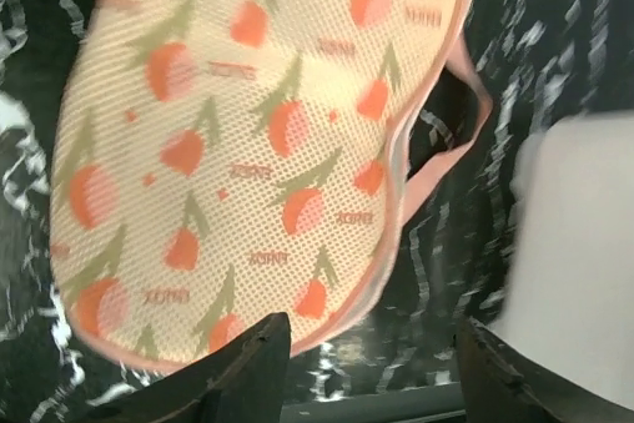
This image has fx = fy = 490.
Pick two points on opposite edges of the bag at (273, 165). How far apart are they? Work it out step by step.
True size ~ 24.5 cm
Opposite edges: (54, 165), (453, 165)
Apparent size = 453 - 54 = 399 px
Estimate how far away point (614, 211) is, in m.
0.308
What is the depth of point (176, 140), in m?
0.242
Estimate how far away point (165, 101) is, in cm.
23.6
